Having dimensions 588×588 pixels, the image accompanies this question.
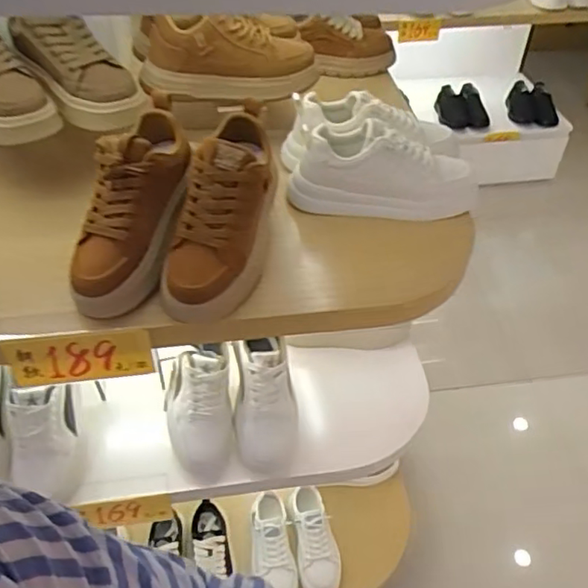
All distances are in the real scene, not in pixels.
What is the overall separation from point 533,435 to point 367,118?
1482mm

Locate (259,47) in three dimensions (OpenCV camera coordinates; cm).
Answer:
(-5.0, -36.2, 88.4)

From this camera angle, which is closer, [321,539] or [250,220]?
[250,220]

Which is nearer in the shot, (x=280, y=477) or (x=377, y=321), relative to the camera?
(x=377, y=321)

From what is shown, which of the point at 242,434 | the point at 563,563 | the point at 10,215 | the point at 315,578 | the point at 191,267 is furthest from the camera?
the point at 563,563

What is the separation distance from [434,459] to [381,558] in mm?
490

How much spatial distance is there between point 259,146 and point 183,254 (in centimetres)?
20.1

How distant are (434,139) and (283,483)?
60.8 cm

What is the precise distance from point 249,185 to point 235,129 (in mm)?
121

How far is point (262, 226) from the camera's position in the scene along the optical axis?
0.734 metres

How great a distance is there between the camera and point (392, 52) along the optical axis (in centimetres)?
117.6

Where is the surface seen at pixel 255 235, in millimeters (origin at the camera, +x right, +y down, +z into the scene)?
(-46, -69, 710)

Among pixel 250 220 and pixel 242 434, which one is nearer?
pixel 250 220

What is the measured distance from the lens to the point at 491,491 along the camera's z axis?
1823mm

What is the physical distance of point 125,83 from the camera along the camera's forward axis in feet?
2.711

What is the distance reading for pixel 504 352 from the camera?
6.733 ft

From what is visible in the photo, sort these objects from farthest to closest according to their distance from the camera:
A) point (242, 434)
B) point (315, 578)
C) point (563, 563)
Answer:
1. point (563, 563)
2. point (315, 578)
3. point (242, 434)

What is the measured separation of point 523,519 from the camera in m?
1.742

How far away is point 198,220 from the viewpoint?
0.689 meters

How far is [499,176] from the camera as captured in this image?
2.671m

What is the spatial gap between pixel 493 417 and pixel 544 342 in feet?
1.318

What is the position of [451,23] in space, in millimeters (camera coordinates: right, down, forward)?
(602, -1029, 2263)

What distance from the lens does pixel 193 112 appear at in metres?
0.905
